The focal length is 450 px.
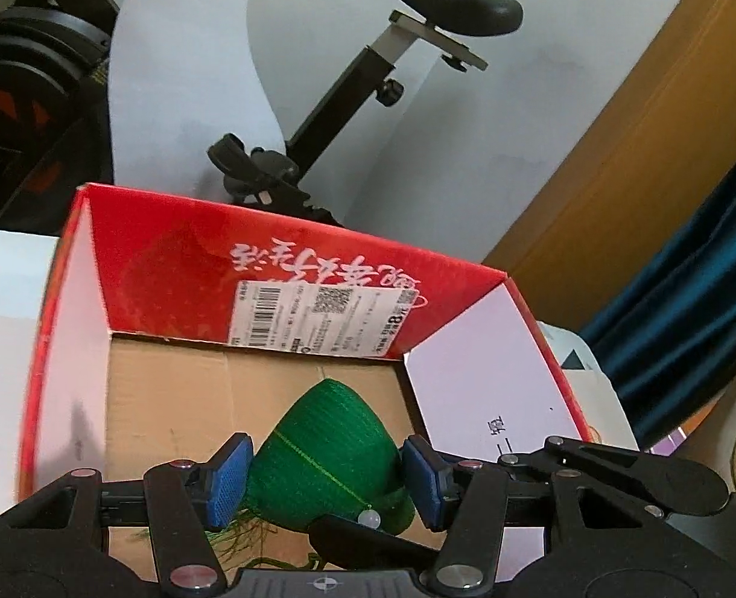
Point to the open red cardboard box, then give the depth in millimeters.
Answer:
[166,250], 236 millimeters

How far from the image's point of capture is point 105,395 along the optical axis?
245 mm

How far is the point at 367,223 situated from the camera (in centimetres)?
118.9

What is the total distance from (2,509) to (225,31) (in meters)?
0.830

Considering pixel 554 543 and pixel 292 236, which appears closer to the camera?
pixel 554 543

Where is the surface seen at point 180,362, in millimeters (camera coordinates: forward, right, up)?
(290, -128, -43)

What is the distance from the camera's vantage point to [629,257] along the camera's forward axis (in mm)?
758

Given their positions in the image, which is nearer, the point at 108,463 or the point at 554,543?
the point at 554,543

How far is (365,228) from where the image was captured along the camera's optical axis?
1.195 metres

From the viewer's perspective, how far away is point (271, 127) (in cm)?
78.1

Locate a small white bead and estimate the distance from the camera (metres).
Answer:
(368, 517), 0.132 metres

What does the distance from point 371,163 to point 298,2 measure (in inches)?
19.21

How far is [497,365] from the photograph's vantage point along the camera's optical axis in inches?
12.71

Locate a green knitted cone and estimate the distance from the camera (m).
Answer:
(329,461), 0.132 m

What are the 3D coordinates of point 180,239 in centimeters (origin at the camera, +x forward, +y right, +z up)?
(23.4, -10.3, 3.4)

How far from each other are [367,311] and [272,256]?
89 millimetres

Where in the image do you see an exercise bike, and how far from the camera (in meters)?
[350, 95], 0.749 meters

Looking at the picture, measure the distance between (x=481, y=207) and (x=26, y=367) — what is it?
2.452 ft

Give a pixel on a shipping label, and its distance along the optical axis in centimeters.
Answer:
[317, 317], 31.3 centimeters

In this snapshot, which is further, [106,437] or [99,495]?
[106,437]

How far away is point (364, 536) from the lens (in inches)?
4.89

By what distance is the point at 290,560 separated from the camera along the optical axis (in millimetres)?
236
